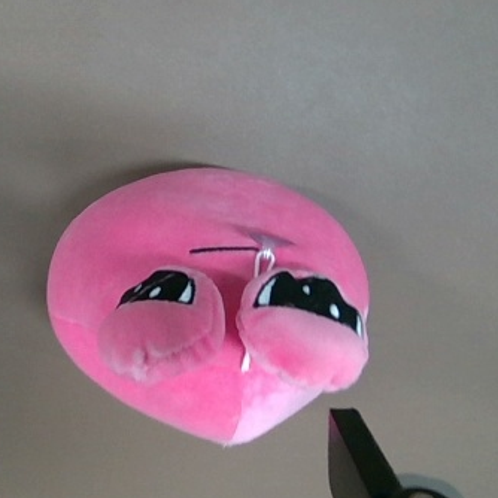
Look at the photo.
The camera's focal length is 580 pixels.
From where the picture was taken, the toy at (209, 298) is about 9.3 in away.
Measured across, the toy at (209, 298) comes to 6.5 in.
